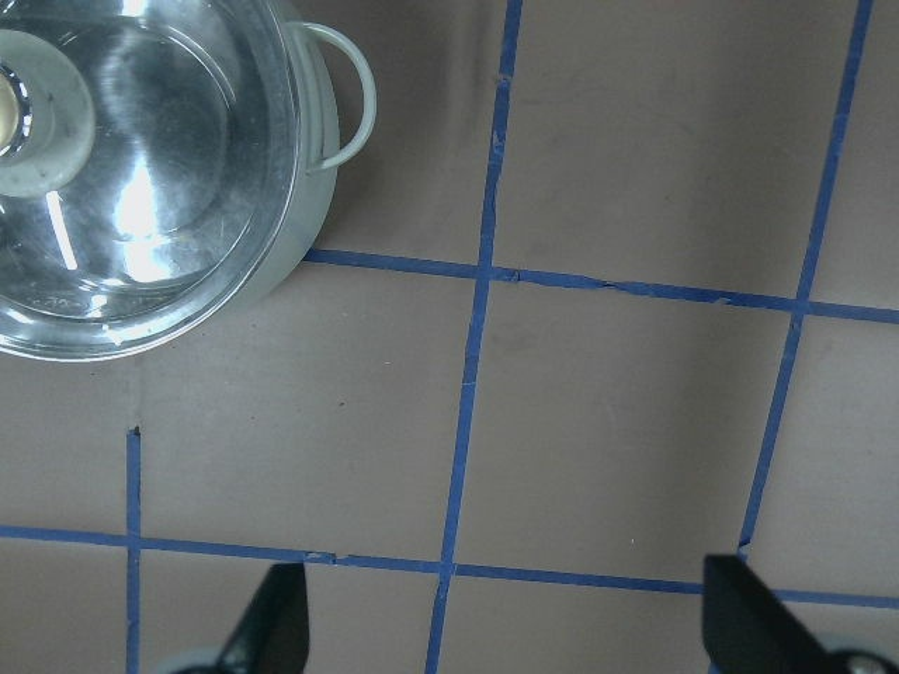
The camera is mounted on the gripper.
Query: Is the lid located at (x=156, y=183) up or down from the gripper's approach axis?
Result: Up
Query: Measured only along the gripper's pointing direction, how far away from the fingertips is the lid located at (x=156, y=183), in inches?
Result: 8.5 in
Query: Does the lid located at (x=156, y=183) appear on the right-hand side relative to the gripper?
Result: No
